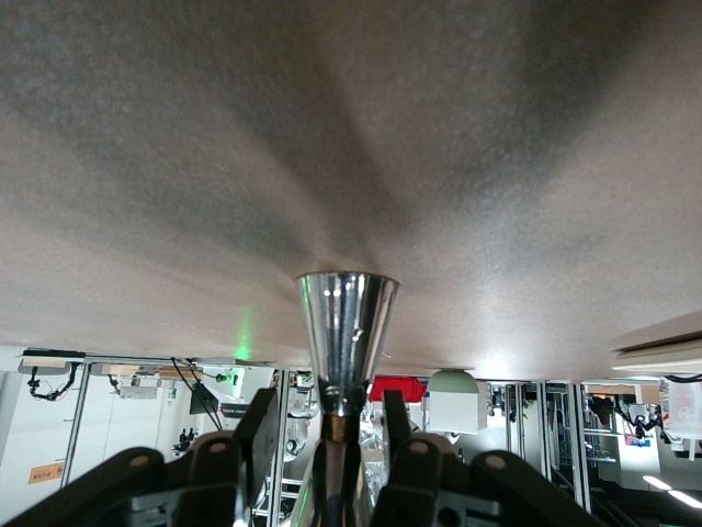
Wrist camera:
[request] How far from the camera would you say the cup located at <346, 318> is?
[reply] Roughly 14.8 centimetres.
[request] Estimate depth: the spot at pixel <298, 235>.
[reply] 11.0 centimetres or so.
[request] Estimate how far from the lens the spot at pixel <169, 124> is.
[reply] 6.3 centimetres or so.
[request] Measured from the camera, is the spot at pixel <235, 462> farther than the spot at pixel <289, 56>? Answer yes or no.
[reply] yes
[request] Between the spot at pixel <683, 215> and the cup located at <346, 318>, how far is it?
[reply] Estimated: 9.8 centimetres.
[request] Need to know how much deeper the spot at pixel <672, 257> is than the spot at pixel <683, 215>.
[reply] The spot at pixel <672, 257> is 2.7 centimetres farther back.
[request] How far away does the spot at pixel <127, 216> sit from the point where this was shot?
[reply] Somewhere near 10.2 centimetres.
